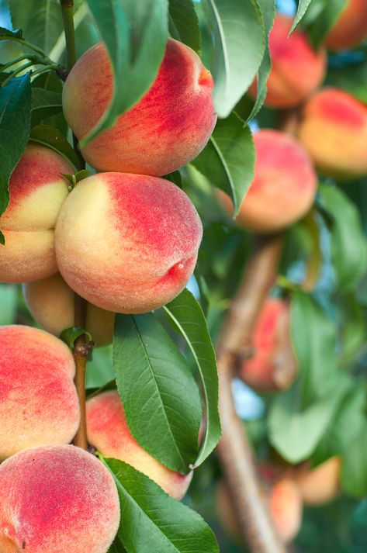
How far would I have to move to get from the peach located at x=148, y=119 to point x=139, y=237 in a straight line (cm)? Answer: 5.2 cm
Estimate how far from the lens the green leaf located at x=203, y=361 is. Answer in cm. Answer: 57.6 cm
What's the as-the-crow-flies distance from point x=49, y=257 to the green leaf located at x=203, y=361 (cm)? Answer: 9.8 cm
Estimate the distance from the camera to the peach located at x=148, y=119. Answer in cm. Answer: 50.9 cm
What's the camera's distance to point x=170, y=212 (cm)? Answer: 51.5 cm
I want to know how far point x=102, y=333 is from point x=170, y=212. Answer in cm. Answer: 9.2 cm
